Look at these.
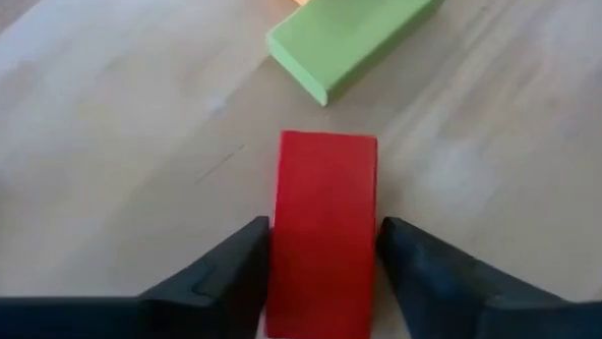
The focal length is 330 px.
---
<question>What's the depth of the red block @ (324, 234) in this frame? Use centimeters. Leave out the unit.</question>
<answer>9.1</answer>
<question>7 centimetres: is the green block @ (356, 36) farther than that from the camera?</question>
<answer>yes</answer>
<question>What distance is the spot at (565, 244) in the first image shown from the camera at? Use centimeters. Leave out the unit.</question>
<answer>10.1</answer>
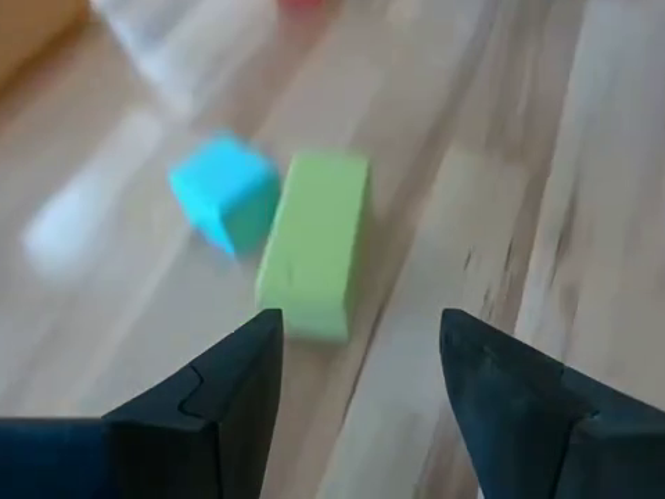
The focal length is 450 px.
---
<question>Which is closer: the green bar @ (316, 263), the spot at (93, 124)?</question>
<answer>green bar @ (316, 263)</answer>
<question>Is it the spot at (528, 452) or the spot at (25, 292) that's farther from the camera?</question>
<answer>spot at (25, 292)</answer>
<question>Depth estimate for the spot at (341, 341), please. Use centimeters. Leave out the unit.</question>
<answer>16.1</answer>
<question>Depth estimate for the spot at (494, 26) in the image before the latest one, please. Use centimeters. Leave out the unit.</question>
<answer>11.5</answer>
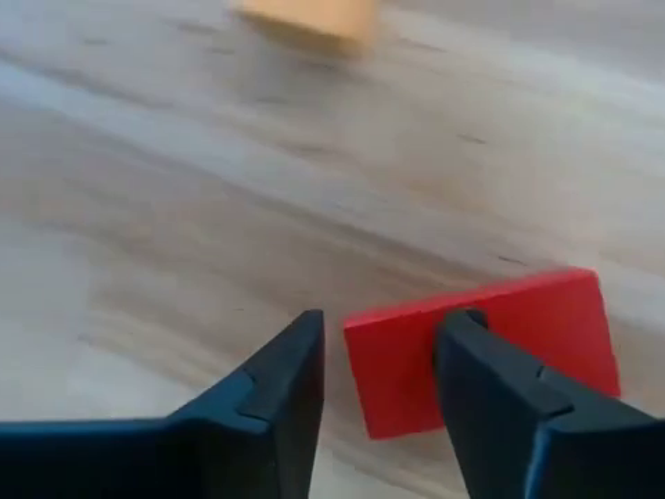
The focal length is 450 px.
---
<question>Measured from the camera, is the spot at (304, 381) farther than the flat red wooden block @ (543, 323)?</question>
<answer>no</answer>
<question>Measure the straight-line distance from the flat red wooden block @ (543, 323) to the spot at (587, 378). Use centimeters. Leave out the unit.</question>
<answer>1.6</answer>
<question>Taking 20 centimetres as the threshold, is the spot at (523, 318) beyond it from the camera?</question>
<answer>no</answer>
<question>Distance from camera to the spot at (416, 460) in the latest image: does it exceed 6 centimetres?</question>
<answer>yes</answer>
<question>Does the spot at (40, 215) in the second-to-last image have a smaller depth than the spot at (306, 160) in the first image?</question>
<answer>no</answer>
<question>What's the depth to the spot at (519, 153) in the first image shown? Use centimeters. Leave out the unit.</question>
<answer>10.7</answer>
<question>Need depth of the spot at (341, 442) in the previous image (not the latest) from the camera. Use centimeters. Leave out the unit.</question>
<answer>14.4</answer>
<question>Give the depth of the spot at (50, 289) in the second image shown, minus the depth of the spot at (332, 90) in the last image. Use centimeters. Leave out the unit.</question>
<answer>6.5</answer>
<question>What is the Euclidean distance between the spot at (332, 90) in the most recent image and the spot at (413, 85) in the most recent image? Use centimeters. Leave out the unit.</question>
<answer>2.1</answer>
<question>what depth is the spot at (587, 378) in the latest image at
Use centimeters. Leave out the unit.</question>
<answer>10.0</answer>
